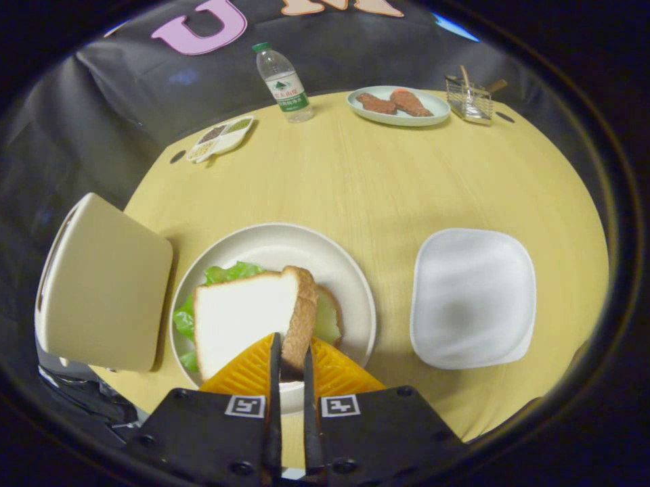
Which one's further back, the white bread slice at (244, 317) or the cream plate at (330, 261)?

The cream plate.

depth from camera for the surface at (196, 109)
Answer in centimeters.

54.2cm.

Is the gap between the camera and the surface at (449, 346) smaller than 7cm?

No.

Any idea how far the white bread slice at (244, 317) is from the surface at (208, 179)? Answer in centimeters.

33.9cm.

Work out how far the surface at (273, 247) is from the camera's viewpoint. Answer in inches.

9.4in.

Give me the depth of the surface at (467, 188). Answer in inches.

9.7in.

